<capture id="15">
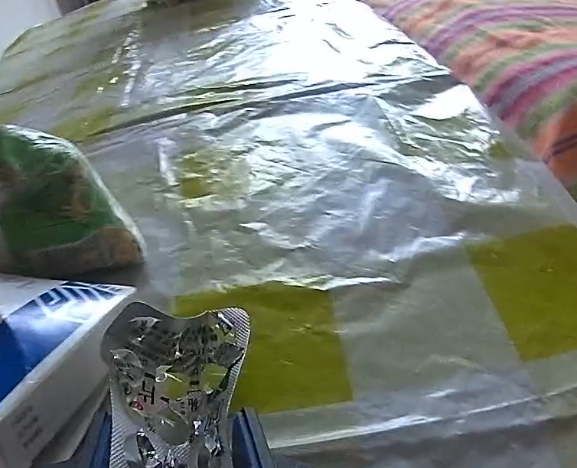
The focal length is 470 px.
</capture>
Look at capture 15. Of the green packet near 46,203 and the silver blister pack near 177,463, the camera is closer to the silver blister pack.
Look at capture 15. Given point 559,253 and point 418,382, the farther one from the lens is point 559,253.
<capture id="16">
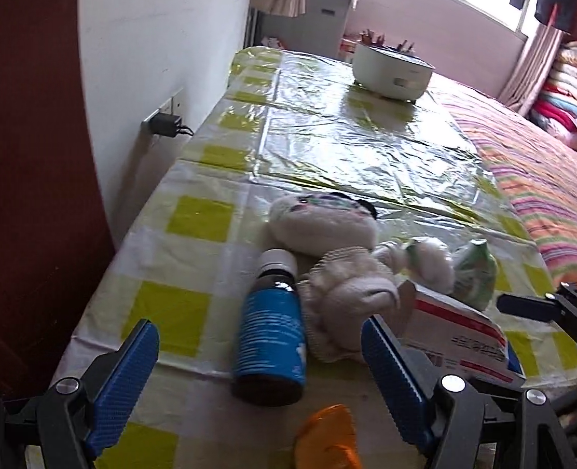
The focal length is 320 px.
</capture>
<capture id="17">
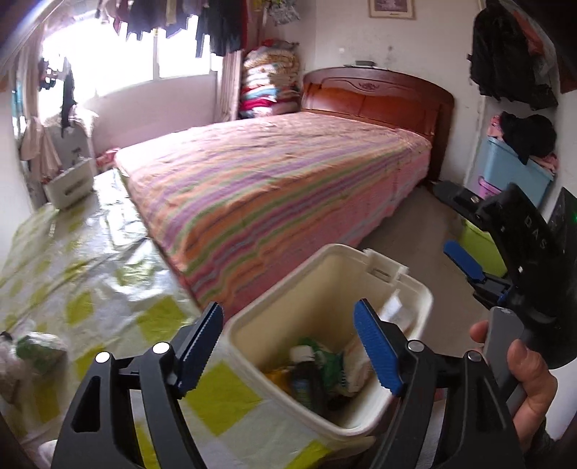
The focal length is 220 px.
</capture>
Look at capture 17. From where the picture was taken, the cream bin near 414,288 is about 9.7 inches away.
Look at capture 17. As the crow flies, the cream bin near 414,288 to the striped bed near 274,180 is 14.4 inches.
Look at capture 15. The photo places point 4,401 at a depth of 4.0 inches.
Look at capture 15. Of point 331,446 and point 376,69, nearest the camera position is point 331,446.
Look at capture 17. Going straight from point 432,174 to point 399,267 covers 74.4 inches.
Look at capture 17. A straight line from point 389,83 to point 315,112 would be 34.8 inches long.
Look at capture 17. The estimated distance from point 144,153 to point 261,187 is 32.2 inches.
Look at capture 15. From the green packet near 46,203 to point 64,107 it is 9.5 inches.
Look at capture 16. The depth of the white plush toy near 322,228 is 9.7 inches.
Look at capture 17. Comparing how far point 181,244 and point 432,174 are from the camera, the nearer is point 181,244.
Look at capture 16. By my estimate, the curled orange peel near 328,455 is 5.5 inches from the camera.
